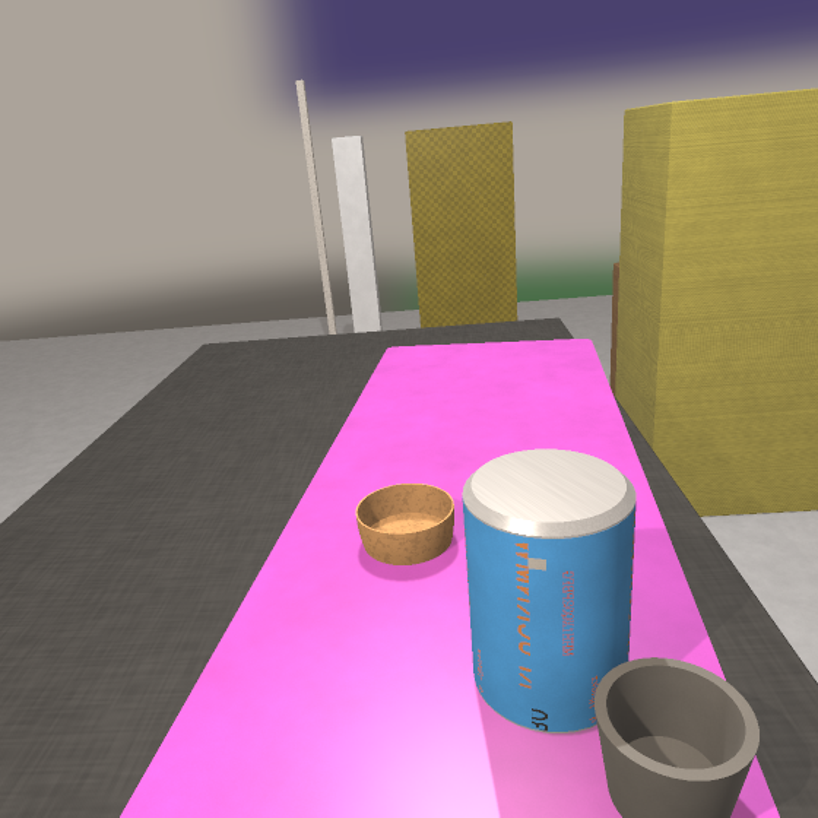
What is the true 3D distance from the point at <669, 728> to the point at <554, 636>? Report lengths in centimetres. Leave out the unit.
6.6
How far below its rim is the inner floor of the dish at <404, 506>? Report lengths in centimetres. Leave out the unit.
2.2
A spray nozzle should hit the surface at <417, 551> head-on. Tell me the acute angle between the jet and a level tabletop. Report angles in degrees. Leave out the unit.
7
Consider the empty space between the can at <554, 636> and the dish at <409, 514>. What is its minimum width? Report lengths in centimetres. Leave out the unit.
8.1
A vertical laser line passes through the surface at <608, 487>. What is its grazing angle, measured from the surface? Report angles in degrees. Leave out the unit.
90
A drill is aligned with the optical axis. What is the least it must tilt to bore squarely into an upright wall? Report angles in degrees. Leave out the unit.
22
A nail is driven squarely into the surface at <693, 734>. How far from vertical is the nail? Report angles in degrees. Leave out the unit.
82
